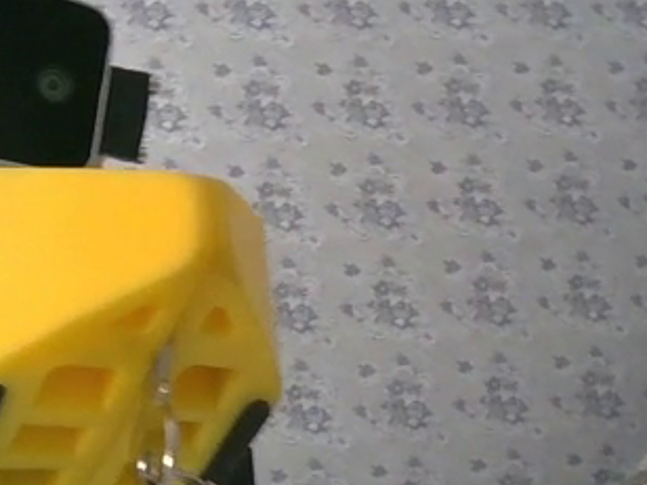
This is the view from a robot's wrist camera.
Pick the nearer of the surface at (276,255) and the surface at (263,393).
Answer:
the surface at (263,393)
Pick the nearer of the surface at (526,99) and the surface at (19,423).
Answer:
the surface at (19,423)
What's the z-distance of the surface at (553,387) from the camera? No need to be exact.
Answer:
roughly 723 mm
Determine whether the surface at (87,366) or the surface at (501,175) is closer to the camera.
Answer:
the surface at (87,366)
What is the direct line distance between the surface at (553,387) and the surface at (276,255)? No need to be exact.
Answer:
roughly 270 mm
